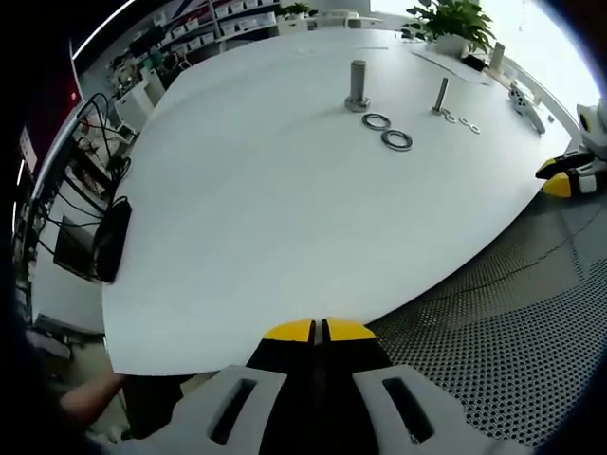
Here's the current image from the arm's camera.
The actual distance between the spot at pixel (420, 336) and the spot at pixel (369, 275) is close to 0.061 metres.
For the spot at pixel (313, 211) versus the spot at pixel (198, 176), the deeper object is the spot at pixel (198, 176).
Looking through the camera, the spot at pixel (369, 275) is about 0.136 metres away.
